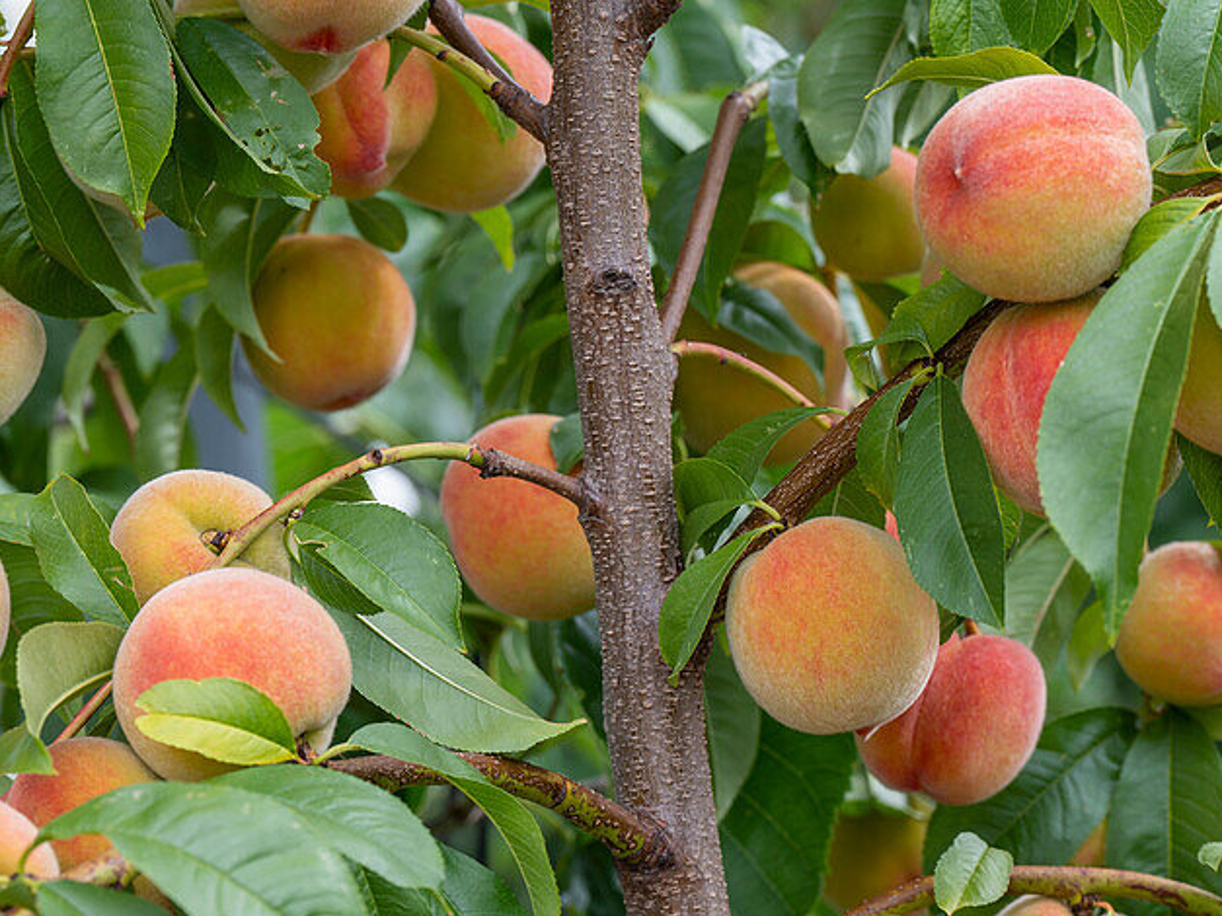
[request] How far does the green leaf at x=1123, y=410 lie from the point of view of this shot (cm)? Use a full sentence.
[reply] From the lens, the green leaf at x=1123, y=410 is about 66.7 centimeters away.
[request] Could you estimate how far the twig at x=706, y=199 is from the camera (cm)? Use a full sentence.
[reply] The z-distance from the camera to the twig at x=706, y=199 is 95.3 centimeters.
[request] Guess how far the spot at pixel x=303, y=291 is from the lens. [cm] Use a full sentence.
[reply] In this image, the depth of the spot at pixel x=303, y=291 is roughly 104.2 centimeters.
